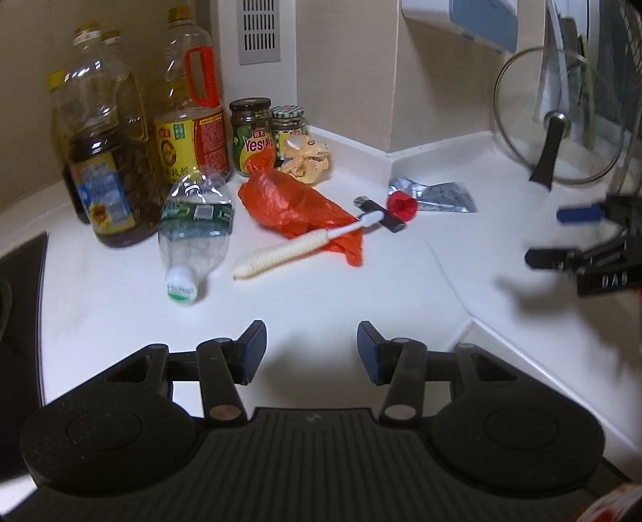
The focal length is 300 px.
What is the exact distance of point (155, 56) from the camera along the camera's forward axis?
1.016 ft

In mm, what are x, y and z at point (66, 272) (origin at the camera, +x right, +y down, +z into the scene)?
(-323, 22, 296)

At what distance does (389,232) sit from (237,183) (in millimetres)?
252

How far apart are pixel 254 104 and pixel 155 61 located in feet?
0.55

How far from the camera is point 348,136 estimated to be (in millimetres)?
453

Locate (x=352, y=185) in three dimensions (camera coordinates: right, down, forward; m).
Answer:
(0.061, -0.106, 0.448)

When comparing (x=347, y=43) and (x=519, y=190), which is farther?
(x=519, y=190)

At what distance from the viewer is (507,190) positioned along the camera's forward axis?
18.40 inches

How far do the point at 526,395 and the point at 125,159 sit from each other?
0.38m

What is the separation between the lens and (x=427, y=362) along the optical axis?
0.09m

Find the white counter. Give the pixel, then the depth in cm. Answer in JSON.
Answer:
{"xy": [120, 313], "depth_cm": 25.2}

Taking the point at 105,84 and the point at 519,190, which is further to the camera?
the point at 519,190

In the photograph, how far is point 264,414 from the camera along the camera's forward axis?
60mm

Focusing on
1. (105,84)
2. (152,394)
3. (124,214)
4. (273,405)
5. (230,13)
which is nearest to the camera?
(152,394)

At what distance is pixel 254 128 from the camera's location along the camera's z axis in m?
0.42

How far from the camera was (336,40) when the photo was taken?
37.4cm

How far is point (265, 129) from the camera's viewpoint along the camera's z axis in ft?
1.41

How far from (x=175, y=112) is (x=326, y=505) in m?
0.44

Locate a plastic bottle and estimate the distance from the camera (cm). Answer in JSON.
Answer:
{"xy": [193, 237], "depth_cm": 33.0}
